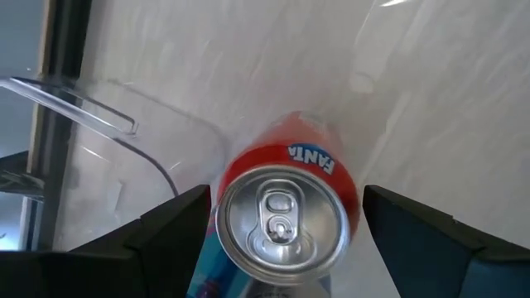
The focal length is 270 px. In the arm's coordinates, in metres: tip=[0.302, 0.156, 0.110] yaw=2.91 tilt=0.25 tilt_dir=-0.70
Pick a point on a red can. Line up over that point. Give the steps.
Red can: at (285, 219)
Where the gripper would land: (291, 197)
Error right in the picture ≈ 0.000 m
Error up in the picture ≈ -0.003 m
Picture right, in the arm's axes = (cos(yaw), sin(yaw)) = (cos(2.91), sin(2.91)) = (-0.973, 0.230)
Picture up, in the arm's axes = (-sin(yaw), cos(yaw)) = (-0.230, -0.973)
Move = error right × picture right + error up × picture up = 0.000 × (-0.973, 0.230) + (-0.003) × (-0.230, -0.973) = (0.001, 0.003) m
Target = tip + move = (0.302, 0.156) + (0.001, 0.003) = (0.303, 0.159) m
Length of the move = √(0.001² + 0.003²) = 0.003 m
Lined up before moving (within 0.02 m)? 0.003 < 0.02, so yes
